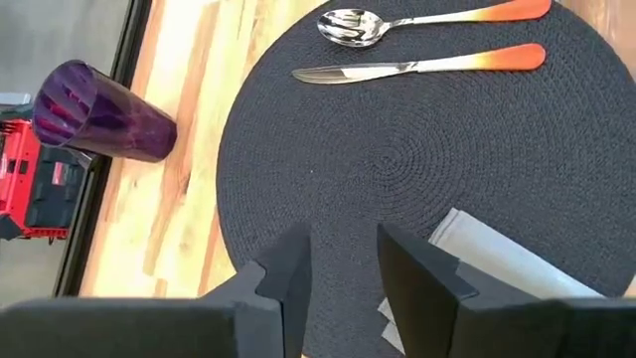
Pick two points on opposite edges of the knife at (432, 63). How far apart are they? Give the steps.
Physical size ≈ 23.6 cm
Endpoints: (292, 74), (545, 55)
Size in pixels = √((545 - 292)² + (74 - 55)²) = 254 px
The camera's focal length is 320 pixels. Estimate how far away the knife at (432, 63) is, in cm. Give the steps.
Distance = focal length · physical size / size in pixels = 320 · 23.6 / 254 = 29.7 cm
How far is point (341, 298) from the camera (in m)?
0.295
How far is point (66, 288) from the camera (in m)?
0.405
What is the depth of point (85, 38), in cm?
194.6
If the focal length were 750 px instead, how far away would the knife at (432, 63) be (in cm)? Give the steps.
Distance = focal length · physical size / size in pixels = 750 · 23.6 / 254 = 69.7 cm
